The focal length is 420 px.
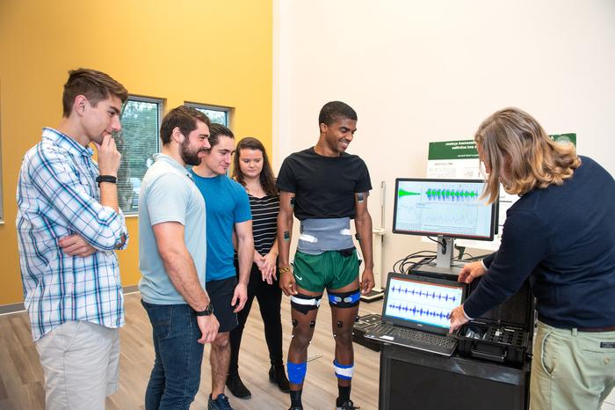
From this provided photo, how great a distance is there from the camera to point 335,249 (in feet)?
6.88

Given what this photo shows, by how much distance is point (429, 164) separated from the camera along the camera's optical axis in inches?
149

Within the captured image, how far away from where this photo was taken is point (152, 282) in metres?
1.52

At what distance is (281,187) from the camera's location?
2.17 m

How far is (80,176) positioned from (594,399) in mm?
1714

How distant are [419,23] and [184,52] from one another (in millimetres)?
2651

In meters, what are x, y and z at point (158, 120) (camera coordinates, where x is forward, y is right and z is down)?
(4.89, -1.74, -0.98)

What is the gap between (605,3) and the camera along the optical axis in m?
3.01

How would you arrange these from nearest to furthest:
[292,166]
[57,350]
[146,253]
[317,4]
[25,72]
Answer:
[57,350]
[146,253]
[292,166]
[25,72]
[317,4]

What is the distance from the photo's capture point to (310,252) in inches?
83.0

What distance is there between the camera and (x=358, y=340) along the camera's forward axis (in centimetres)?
318

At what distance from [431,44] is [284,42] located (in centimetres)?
230

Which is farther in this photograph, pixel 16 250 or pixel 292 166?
pixel 16 250

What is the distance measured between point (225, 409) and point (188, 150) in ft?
4.47

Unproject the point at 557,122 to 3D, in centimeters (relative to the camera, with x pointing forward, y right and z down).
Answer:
(328, 196, -64)

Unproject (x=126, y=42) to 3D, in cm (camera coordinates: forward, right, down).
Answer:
(449, -194, -174)

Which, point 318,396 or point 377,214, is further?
point 377,214

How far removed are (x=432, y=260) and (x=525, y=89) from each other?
6.98 feet

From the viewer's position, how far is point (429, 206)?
77.7 inches

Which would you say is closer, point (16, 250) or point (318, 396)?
point (318, 396)

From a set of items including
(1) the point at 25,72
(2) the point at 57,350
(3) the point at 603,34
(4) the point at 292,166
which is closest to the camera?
(2) the point at 57,350

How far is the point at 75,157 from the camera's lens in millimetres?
1312

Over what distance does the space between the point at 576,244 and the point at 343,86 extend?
158 inches
